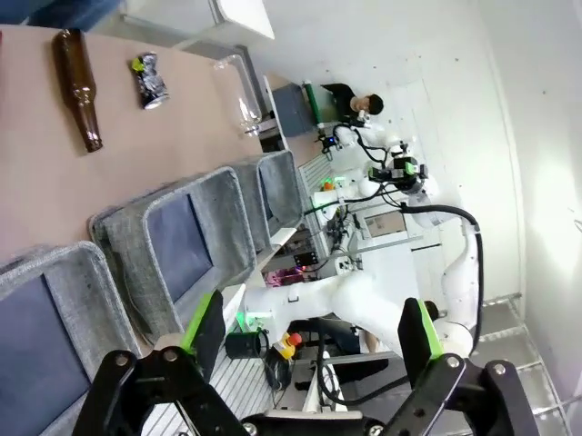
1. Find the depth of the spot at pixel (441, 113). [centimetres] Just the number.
301.8
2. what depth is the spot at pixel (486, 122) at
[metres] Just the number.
2.905
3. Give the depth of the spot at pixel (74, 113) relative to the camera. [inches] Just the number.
14.8
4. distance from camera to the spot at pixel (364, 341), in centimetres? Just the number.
264.8
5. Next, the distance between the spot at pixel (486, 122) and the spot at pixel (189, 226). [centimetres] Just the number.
336.5
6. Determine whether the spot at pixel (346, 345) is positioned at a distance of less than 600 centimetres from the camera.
yes
